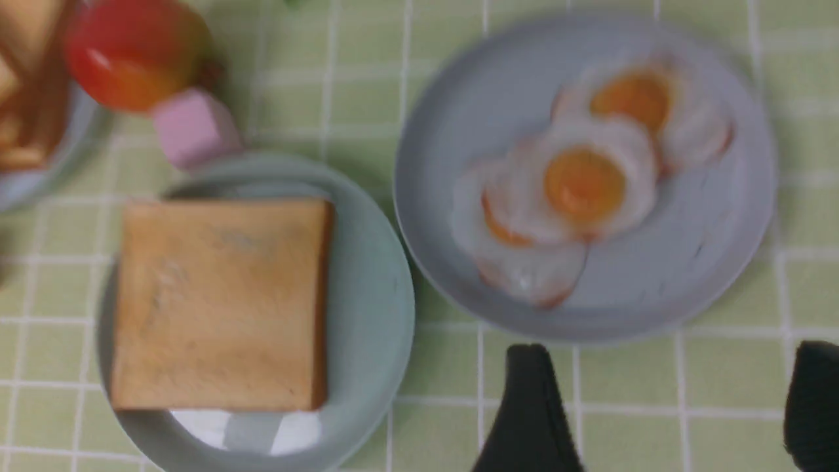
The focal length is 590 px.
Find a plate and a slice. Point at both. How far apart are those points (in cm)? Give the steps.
Plate: at (657, 274), depth ≈ 29.4 cm
Slice: at (219, 332), depth ≈ 31.4 cm
Gap across the image ≈ 22.5 cm
Depth gap = 31.4 - 29.4 = 2.0 cm
Straight-line distance = √(gap across the image² + depth gap²) = √(22.5² + 2.0²) = 22.6 cm
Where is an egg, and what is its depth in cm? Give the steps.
Position in the image: (531, 271)
Edges: (459, 177), (565, 298)
Apparent size = √((565 - 459)² + (298 - 177)²) = 161 px
Real size ≈ 8.6 cm
Depth = focal length × real size / apparent size = 590 × 8.6 / 161 = 31.5 cm
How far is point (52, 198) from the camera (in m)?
0.393
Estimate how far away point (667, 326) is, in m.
0.275
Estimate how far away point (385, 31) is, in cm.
36.7
